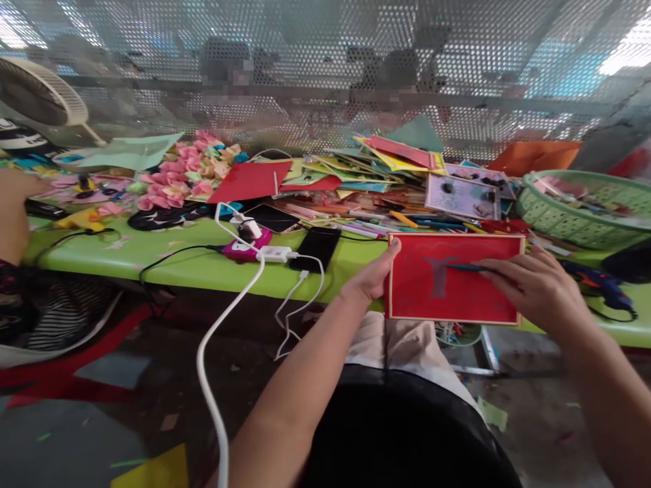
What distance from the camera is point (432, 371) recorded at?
45.5cm

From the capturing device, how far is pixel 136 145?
771 millimetres

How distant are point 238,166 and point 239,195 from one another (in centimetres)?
19.6

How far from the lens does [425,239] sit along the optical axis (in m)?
0.325

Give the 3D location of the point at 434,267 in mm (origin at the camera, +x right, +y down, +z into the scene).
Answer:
(171, 50, 322)

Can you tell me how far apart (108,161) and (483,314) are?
1.116 metres

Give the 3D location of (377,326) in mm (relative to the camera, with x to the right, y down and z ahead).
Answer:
(144, 299, 575)

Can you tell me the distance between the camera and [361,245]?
1.482 feet

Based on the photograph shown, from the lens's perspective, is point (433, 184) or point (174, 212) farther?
point (174, 212)

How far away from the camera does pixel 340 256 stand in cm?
43.0

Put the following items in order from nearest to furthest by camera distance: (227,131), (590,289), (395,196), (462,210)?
(590,289), (462,210), (395,196), (227,131)

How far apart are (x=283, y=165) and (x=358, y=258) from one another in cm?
47.8

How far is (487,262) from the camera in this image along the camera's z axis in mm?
276

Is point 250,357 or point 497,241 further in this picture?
point 250,357

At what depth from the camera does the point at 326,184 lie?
0.507m

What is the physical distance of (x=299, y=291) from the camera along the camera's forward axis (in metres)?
0.374

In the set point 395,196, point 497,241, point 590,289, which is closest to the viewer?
point 497,241

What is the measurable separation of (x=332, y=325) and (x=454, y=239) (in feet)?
0.813

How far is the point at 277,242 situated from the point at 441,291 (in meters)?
0.338

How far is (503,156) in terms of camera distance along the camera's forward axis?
572 millimetres

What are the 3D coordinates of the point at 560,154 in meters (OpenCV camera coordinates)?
(0.661, -0.334, 0.545)

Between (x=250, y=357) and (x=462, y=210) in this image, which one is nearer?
(x=462, y=210)

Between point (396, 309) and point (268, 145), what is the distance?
0.804 meters
